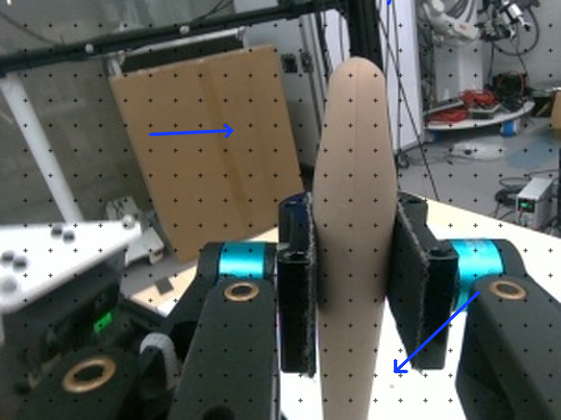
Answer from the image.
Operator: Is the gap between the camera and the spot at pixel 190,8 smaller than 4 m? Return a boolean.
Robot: True
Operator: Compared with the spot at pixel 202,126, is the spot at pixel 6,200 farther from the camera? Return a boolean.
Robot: True
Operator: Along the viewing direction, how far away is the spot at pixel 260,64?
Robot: 1.98 m
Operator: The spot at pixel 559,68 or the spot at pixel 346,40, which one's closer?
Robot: The spot at pixel 346,40
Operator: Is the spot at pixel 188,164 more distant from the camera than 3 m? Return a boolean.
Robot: False
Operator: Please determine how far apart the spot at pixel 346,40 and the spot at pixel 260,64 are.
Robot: 0.58 m
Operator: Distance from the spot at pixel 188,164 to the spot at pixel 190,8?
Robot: 1.39 m
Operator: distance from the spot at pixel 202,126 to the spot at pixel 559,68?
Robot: 2.71 m
